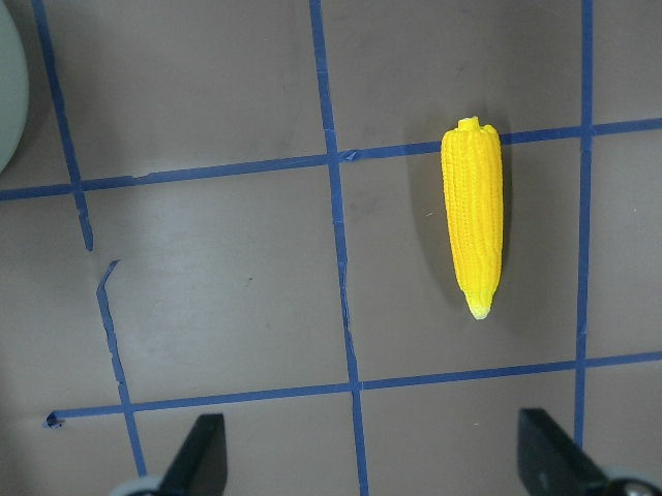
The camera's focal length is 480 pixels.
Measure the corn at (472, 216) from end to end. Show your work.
Real span ≈ 18.2 cm
Edge pixels: (472, 118), (472, 313)
Apparent span = 313 − 118 = 195 px
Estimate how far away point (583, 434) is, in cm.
52.6
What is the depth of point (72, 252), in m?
0.472
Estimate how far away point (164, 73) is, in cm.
43.0
